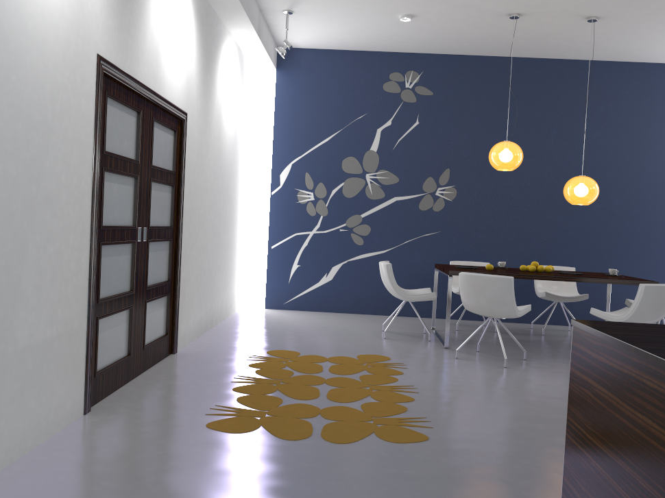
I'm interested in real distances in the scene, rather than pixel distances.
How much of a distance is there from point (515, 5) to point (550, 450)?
15.2 ft

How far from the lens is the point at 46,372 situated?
306 centimetres

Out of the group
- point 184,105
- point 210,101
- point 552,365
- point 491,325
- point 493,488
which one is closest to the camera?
point 493,488

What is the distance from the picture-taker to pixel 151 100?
4.32 m

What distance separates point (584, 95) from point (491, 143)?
1351mm

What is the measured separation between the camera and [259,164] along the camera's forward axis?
8.45 metres

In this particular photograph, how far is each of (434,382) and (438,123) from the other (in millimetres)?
4336

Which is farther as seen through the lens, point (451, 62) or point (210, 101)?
point (451, 62)

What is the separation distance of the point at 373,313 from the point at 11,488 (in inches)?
233

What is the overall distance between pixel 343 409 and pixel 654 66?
21.9ft

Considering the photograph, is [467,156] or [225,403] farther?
[467,156]

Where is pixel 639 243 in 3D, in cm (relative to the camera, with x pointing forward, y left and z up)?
(795, -403, 7)

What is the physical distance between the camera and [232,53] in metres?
6.78

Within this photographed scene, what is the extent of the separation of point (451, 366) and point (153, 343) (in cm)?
248

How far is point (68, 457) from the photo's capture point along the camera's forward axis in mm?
2894

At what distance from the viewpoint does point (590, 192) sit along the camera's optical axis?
630cm

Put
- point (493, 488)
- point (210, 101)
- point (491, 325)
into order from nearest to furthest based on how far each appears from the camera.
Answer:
1. point (493, 488)
2. point (210, 101)
3. point (491, 325)

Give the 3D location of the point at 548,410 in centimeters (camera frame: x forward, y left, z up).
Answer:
(406, -145, -108)

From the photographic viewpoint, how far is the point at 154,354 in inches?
187

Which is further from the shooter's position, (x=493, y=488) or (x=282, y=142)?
(x=282, y=142)

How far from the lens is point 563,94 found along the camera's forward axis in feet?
26.0

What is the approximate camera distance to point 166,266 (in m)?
4.98

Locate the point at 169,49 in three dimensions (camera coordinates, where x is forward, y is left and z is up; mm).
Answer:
(4667, 1246, 1528)
